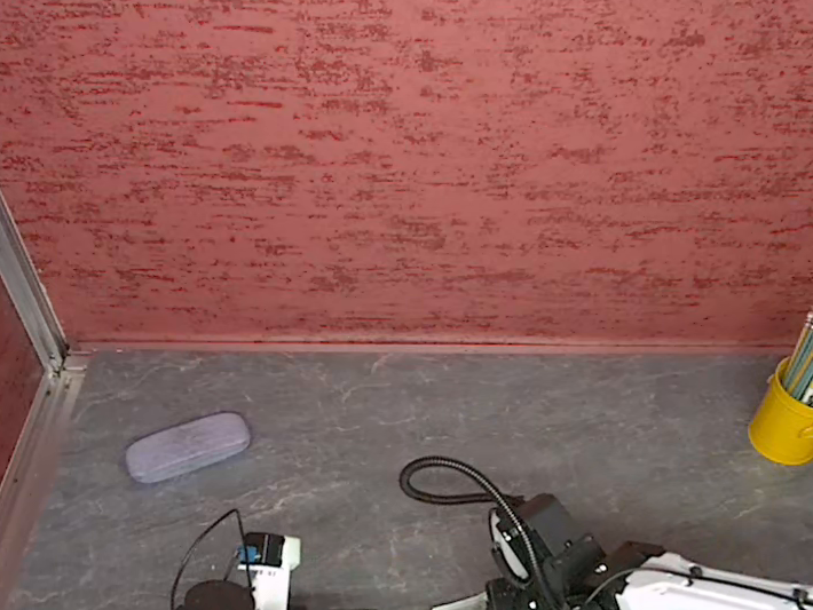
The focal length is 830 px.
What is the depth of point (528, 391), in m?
1.20
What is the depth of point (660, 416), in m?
1.16
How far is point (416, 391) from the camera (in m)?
1.19
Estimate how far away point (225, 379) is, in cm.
120.1
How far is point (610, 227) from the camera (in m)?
1.09
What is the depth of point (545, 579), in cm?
73.4
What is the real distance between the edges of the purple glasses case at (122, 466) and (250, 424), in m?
0.17
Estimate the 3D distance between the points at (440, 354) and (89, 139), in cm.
54.8
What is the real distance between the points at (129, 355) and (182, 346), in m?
0.08
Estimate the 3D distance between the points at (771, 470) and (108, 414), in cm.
90.8
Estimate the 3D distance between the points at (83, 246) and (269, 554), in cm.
60.9
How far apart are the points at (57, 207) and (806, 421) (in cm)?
99.9
